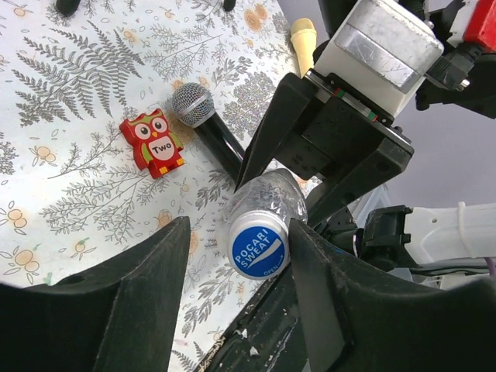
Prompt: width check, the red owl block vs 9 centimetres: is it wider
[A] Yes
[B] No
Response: B

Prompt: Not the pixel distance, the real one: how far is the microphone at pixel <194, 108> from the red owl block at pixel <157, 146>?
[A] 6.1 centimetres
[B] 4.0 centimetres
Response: A

